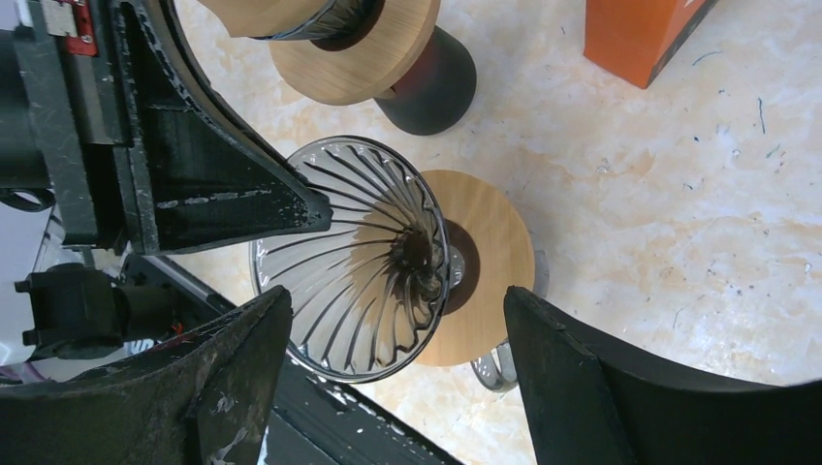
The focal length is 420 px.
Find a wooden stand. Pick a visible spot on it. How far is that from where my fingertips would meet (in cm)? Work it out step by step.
Where the fingertips would meet: at (400, 293), depth ≈ 14.9 cm
Wooden stand: at (487, 225), depth ≈ 24.5 cm
Ahead = object depth - fingertip depth = 24.5 - 14.9 = 9.6 cm
Right of the fingertips ≈ 4.8 cm
Down from the fingertips ≈ -2.6 cm
Straight-line distance = √(ahead² + right² + down²) = √(9.6² + 4.8² + (-2.6)²) = 11.0 cm
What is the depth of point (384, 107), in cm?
34.3
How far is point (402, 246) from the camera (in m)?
0.249
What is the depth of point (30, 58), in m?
0.121
